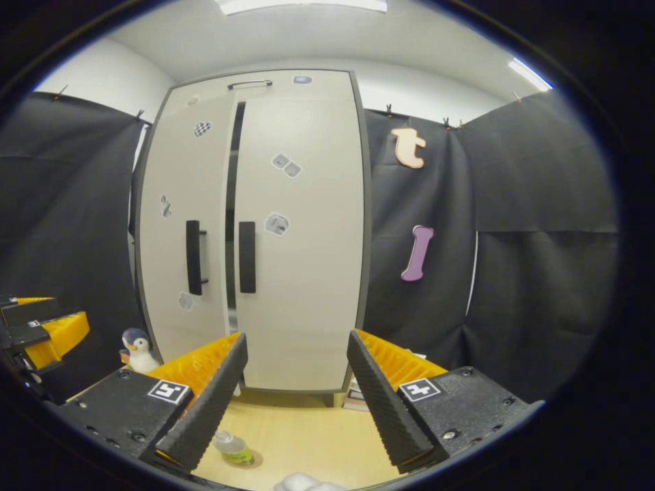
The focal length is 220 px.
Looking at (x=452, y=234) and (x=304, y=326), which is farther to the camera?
(x=452, y=234)

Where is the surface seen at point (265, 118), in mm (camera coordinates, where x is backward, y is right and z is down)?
(-361, -113, -292)

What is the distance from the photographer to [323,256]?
0.405 meters

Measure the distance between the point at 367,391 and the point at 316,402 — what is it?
60.6 cm

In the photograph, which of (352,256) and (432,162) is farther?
(432,162)

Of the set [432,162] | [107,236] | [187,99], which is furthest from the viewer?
[432,162]

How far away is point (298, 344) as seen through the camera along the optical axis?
1.345ft

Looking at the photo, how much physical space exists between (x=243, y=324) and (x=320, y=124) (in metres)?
0.481

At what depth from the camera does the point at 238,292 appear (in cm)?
36.5

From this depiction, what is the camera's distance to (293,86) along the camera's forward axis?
39.4cm

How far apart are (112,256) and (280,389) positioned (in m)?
1.043

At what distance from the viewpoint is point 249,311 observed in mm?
375

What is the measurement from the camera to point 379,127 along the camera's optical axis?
3.327 feet

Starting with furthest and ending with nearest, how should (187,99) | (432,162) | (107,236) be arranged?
(432,162), (107,236), (187,99)

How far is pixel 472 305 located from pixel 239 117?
1330 mm

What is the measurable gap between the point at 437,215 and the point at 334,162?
2.714 ft

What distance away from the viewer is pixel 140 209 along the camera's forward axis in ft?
1.096

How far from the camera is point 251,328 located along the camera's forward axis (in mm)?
380

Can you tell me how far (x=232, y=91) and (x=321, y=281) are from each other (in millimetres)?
567

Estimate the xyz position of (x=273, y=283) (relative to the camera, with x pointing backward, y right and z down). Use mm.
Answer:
(-381, -95, 78)

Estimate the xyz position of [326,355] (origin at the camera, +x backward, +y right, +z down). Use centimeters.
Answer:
(-43.1, 0.7, 27.6)

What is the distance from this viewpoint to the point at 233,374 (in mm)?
99

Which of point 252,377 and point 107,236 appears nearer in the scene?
point 252,377
